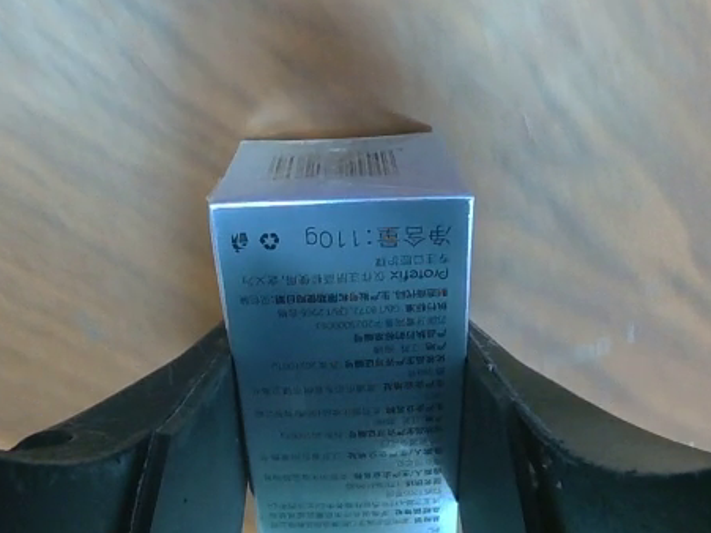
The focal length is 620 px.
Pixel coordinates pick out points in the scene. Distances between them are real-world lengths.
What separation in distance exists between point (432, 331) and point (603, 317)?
0.239 feet

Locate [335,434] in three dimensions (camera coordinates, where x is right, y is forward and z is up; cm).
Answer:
(-0.4, 12.0, -3.2)

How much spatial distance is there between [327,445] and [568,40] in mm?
97

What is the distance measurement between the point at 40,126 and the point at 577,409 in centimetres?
11.8

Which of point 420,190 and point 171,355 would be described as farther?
point 171,355

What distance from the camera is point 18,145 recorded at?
0.433ft

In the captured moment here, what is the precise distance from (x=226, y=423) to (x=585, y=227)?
96mm

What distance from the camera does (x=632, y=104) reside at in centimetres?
13.6

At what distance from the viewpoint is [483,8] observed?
0.124 meters

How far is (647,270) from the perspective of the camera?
15.7cm

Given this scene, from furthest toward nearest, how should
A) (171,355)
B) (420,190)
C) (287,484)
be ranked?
(171,355) → (287,484) → (420,190)

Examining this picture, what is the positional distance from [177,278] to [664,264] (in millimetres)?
121

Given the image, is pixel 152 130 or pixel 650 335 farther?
pixel 650 335

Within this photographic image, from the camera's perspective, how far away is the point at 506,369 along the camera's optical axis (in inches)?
4.10

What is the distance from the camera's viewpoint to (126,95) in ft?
0.421

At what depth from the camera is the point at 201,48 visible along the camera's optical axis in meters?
0.125

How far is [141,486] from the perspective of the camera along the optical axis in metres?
0.069

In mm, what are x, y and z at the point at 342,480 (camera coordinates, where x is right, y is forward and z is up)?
(-3, 124, -42)

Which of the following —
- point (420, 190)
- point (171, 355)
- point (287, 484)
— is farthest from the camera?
point (171, 355)

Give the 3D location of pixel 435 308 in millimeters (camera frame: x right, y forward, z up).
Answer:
(14, 109, -7)

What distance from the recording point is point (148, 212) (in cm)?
14.1

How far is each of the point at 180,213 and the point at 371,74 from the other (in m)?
0.053

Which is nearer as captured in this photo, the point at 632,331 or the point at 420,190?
the point at 420,190
